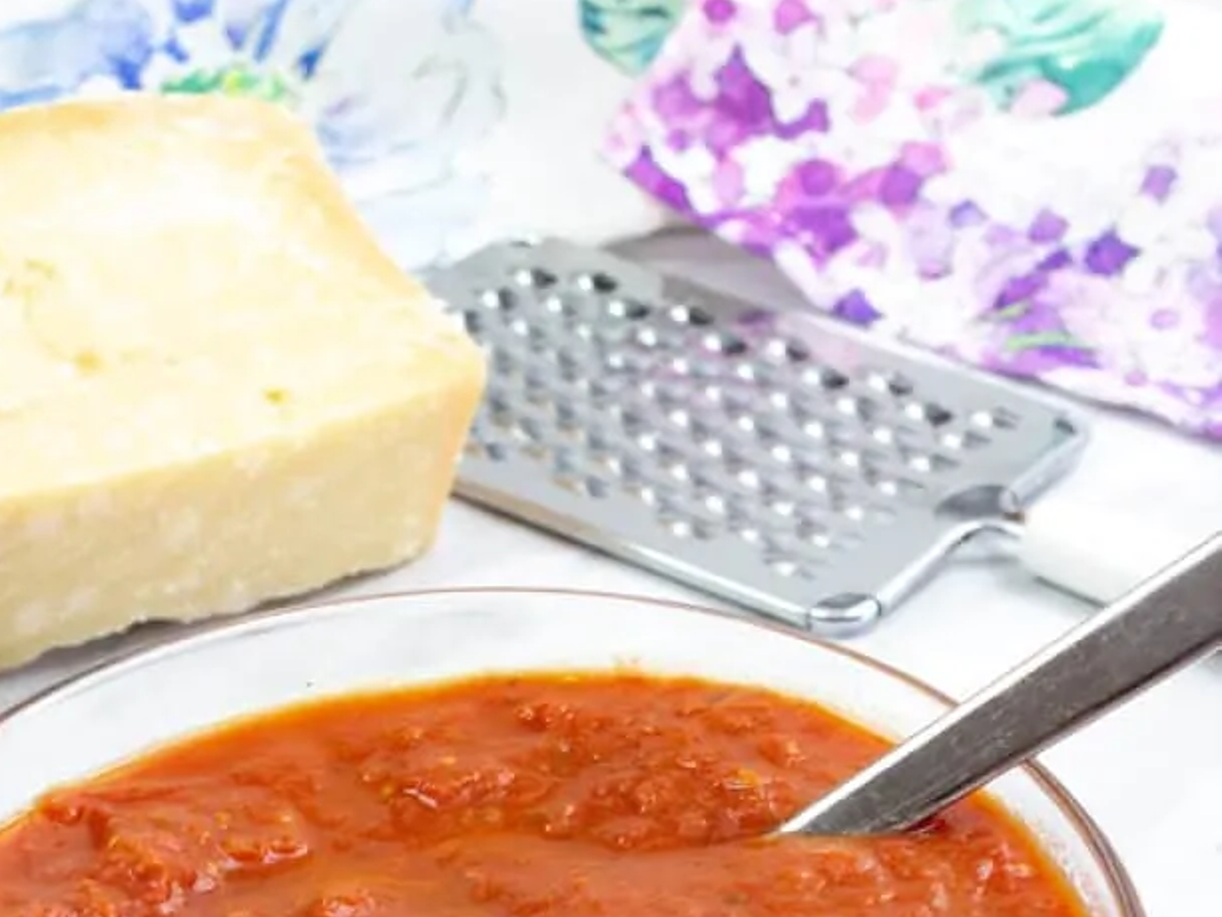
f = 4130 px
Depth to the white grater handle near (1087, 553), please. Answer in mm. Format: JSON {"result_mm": 729}
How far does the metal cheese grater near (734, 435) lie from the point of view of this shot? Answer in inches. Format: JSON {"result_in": 30.4}
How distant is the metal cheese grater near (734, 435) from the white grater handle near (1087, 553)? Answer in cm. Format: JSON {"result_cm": 7.8}
